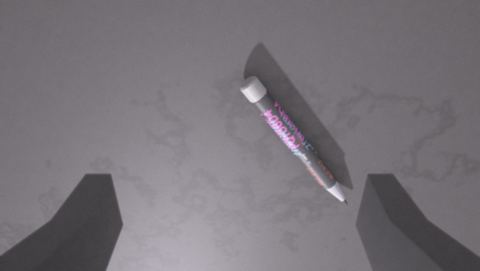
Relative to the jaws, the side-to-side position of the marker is 3.2 centimeters to the right.
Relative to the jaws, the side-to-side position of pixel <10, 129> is 15.4 centimeters to the left.
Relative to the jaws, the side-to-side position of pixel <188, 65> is 3.0 centimeters to the left.
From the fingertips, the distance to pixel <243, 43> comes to 12.2 centimeters.
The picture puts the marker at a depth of 22.7 centimeters.
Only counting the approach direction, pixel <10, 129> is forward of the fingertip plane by 12.3 centimeters.
